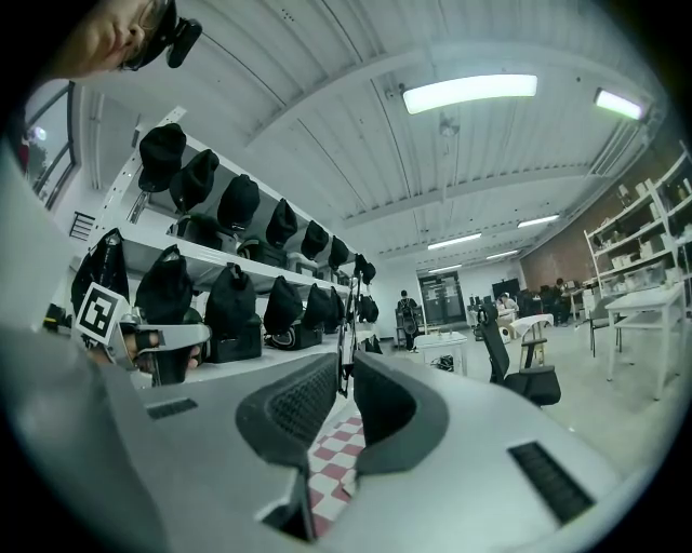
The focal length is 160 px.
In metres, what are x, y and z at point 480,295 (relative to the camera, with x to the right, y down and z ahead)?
(3.570, 0.569, 3.589)

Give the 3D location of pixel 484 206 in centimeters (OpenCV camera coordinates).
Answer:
(260.3, -126.0, 238.1)

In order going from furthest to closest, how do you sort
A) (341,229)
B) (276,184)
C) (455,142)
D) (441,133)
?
(341,229) → (276,184) → (455,142) → (441,133)

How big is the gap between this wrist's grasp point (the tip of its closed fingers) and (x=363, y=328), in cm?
152.7

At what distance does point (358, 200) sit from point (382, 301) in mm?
3066

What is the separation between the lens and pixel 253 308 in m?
0.482

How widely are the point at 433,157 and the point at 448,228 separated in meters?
2.056

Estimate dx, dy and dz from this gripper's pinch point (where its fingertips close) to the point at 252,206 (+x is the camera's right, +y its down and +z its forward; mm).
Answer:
(-353, -313, 447)

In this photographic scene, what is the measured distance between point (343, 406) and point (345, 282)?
1.087 metres

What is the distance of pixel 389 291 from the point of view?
450.6cm

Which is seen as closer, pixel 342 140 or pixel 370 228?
pixel 342 140

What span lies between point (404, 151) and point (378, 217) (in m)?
1.099

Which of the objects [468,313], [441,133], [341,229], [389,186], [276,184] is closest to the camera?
[441,133]

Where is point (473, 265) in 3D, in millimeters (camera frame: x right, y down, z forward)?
(3433, -239, 3754)

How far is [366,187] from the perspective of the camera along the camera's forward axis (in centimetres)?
208.5

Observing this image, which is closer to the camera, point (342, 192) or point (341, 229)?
point (342, 192)

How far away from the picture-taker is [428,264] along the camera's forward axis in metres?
4.128

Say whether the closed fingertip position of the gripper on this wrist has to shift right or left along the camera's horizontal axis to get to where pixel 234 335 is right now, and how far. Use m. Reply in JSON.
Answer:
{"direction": "left", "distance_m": 0.369}

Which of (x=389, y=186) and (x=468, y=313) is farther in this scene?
(x=468, y=313)

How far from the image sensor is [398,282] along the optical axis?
442.4cm

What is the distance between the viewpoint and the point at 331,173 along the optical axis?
1805 millimetres

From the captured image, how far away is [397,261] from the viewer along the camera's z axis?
4430mm

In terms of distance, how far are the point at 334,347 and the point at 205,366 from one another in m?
0.697

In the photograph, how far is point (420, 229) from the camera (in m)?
3.231

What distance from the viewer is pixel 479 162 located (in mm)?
1528

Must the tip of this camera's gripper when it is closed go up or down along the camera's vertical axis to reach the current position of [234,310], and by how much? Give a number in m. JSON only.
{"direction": "down", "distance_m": 0.055}

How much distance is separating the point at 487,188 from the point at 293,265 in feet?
9.109
